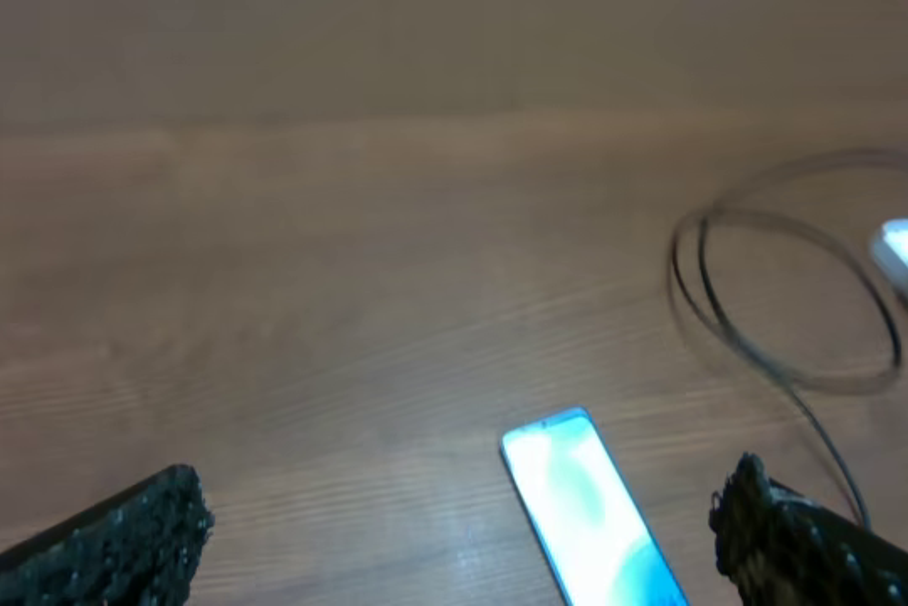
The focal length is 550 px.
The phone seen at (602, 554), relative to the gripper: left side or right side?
I'd say right.

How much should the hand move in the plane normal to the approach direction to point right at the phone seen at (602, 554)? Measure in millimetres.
Go 89 millimeters to the right and 242 millimeters down.

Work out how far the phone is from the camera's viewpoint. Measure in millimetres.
368 millimeters or so.

